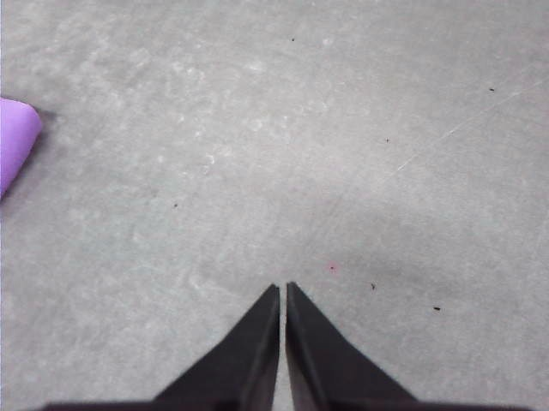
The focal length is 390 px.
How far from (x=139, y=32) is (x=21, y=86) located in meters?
0.15

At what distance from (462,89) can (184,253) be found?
33.2 cm

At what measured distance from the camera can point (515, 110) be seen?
400 mm

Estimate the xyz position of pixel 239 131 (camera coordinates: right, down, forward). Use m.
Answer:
(-0.044, -0.076, 0.403)

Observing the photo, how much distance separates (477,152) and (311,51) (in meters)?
0.21

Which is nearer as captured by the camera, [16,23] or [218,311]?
[218,311]

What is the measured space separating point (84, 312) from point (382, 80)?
0.37 metres

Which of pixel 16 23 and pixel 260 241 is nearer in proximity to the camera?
pixel 260 241

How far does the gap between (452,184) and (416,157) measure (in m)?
0.04

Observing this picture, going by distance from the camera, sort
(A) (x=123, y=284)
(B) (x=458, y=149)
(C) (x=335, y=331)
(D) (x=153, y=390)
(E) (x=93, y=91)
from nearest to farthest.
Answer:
1. (C) (x=335, y=331)
2. (D) (x=153, y=390)
3. (A) (x=123, y=284)
4. (B) (x=458, y=149)
5. (E) (x=93, y=91)

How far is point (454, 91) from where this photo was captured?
1.360 ft

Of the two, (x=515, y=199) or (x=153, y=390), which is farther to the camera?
(x=515, y=199)

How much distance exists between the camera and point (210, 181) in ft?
1.24

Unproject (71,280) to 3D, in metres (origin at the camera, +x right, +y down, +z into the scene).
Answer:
(-0.184, 0.067, 0.341)

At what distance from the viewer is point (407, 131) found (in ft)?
1.30

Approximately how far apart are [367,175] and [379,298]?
11.9 centimetres

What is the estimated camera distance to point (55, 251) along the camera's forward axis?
35.3 cm

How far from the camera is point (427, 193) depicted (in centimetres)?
36.5

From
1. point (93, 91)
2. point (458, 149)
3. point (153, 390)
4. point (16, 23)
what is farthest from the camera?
point (16, 23)

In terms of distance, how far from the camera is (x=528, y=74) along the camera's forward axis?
420mm

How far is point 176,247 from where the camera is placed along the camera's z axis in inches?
13.80

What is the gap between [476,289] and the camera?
32.4 cm

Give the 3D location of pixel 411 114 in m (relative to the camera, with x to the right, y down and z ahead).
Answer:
(0.134, -0.094, 0.404)
